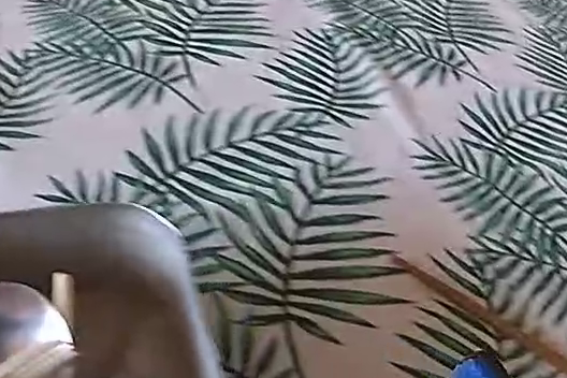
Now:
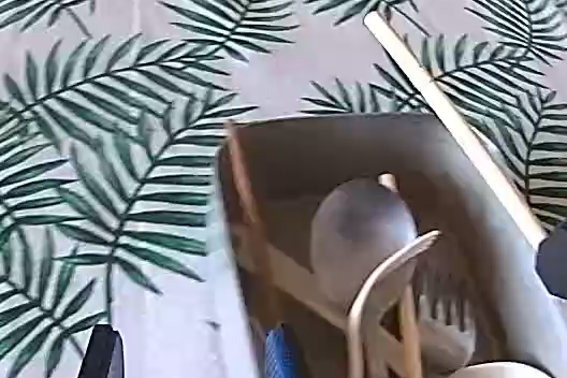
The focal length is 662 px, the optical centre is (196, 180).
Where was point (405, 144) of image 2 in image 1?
[98, 238]
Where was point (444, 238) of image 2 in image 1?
[157, 339]
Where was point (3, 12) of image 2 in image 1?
out of view
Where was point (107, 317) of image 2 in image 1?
out of view
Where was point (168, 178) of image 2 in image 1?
out of view
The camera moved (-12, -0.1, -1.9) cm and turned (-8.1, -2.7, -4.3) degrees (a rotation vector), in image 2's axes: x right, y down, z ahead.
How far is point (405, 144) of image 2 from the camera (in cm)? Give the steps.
Match in image 1: (98, 238)
Lens distortion: too large to triangulate
Depth by eye ≈ 27.3 cm
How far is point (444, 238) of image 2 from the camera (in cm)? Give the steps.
Match in image 1: (157, 339)
Lens distortion: too large to triangulate
Depth by eye ≈ 28.8 cm
